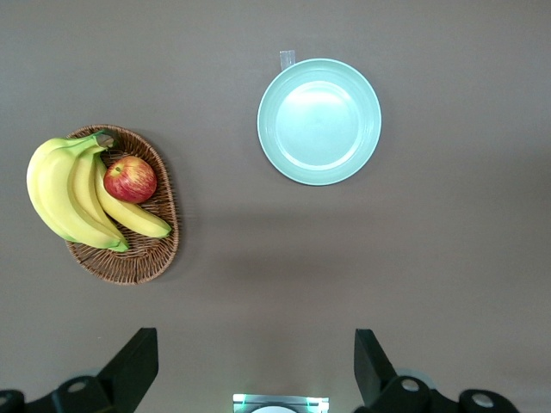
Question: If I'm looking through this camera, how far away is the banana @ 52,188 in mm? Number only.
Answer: 466

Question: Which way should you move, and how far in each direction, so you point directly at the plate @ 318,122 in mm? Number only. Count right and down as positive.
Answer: [+76, -172]

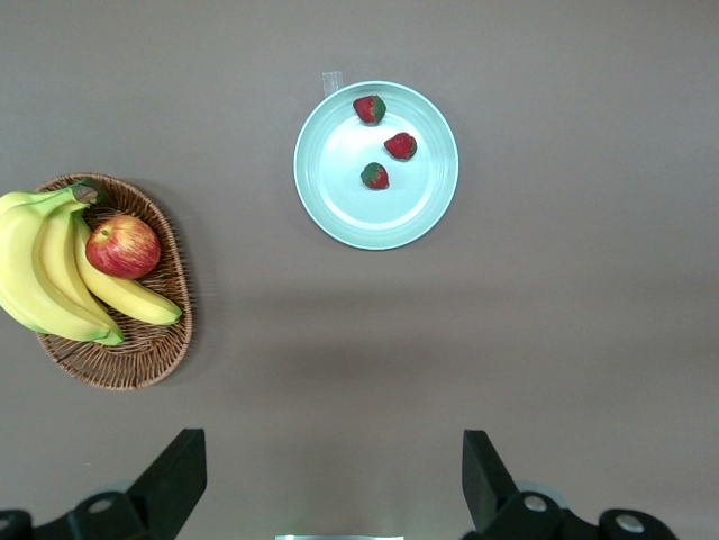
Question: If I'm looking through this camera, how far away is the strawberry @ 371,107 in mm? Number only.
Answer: 510

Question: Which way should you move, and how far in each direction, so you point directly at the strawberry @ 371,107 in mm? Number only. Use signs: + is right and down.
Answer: [+19, -227]

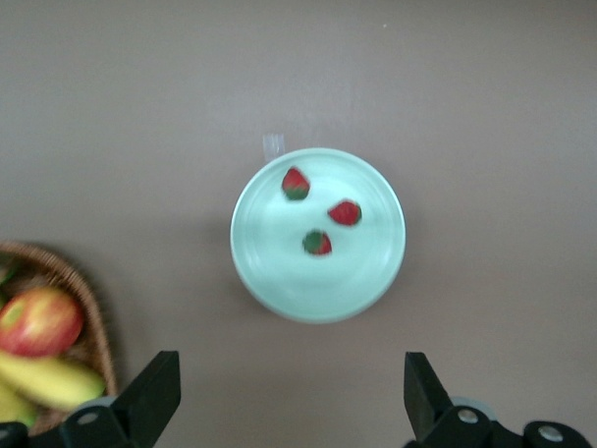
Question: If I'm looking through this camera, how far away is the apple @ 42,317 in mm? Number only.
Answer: 382

